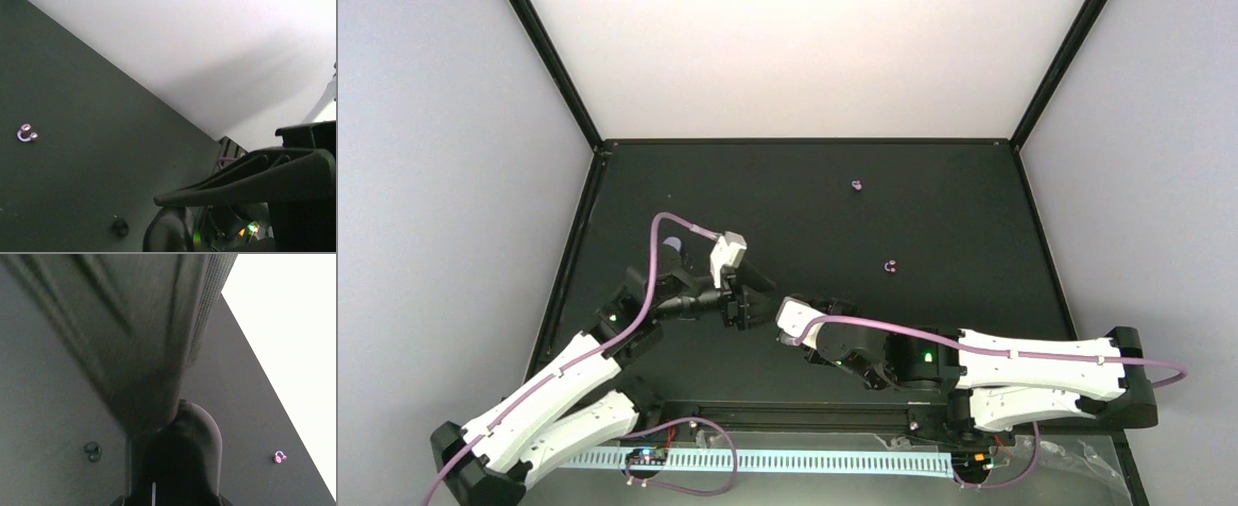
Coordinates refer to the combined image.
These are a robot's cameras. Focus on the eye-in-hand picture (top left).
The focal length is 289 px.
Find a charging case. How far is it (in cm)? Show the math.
Position in the image: (169, 249)
Edge pixels: (143, 249), (193, 245)
Size in the image = sqrt((193 - 143)**2 + (249 - 245)**2) = 50 px
Real size ~ 2.4 cm
Depth = focal length * real size / size in the image = 289 * 2.4 / 50 = 13.9 cm
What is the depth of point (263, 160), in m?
0.168
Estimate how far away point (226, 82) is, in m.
0.711
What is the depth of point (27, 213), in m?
0.368
